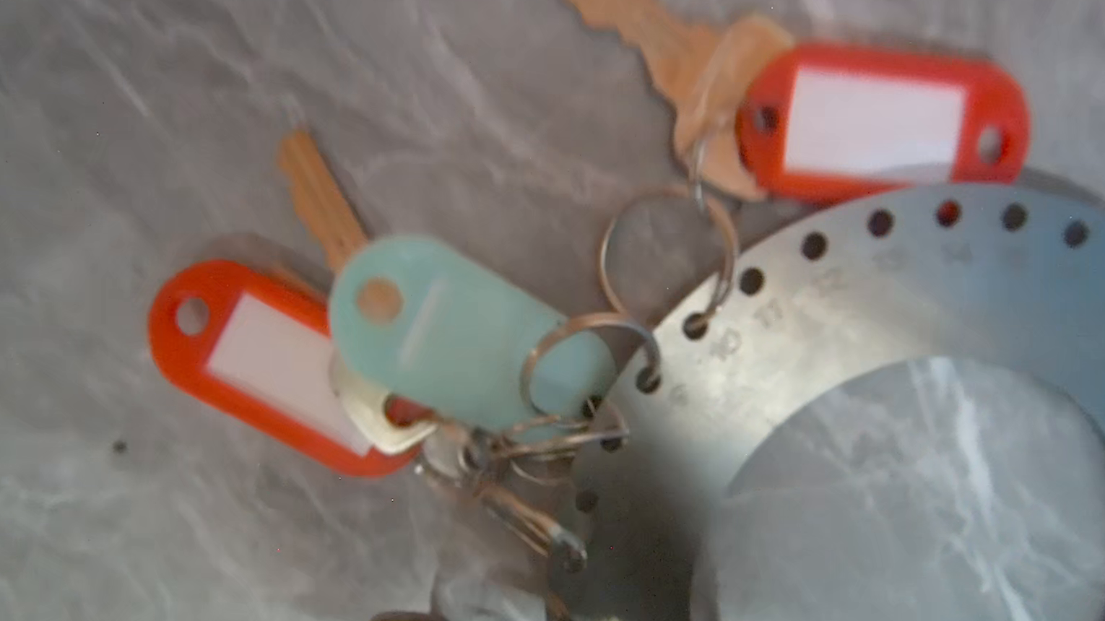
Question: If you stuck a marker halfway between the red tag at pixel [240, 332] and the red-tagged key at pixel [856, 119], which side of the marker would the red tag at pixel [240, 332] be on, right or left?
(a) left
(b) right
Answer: a

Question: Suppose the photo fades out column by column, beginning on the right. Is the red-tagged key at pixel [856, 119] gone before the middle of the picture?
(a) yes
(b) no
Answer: a

